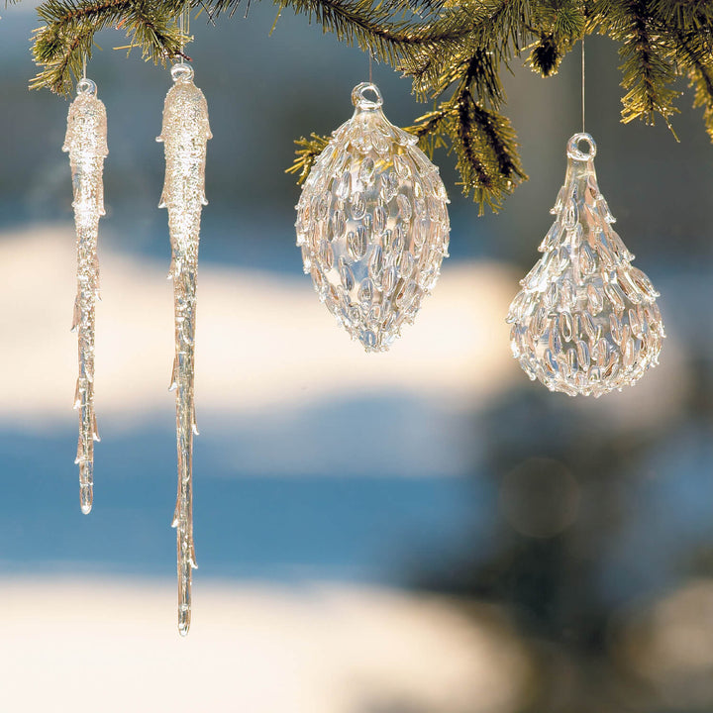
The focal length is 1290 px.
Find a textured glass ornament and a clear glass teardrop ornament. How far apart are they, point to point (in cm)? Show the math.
Textured glass ornament: at (184, 269), depth ≈ 56.6 cm
Clear glass teardrop ornament: at (372, 224), depth ≈ 56.0 cm
Gap across the image ≈ 8.5 cm
Depth gap = 56.6 - 56.0 = 0.6 cm
Distance = √(gap across the image² + depth gap²) = √(8.5² + 0.6²) = 8.5 cm
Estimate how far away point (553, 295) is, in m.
0.59
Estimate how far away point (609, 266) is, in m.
0.59
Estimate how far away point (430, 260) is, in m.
0.58
